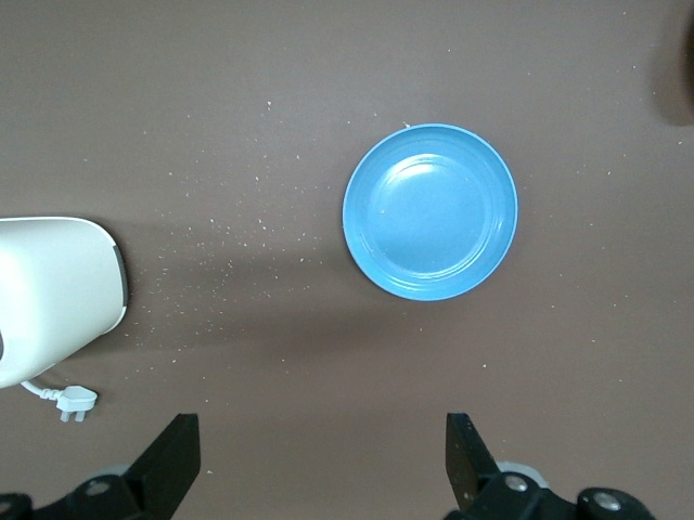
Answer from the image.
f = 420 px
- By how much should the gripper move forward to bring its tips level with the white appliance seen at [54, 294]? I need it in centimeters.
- 18.5 centimeters.
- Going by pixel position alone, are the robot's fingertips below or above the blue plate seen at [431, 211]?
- Below.
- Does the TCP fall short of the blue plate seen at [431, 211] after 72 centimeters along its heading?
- No.
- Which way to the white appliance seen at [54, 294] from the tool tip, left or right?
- Left.
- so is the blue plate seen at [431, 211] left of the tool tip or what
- No.
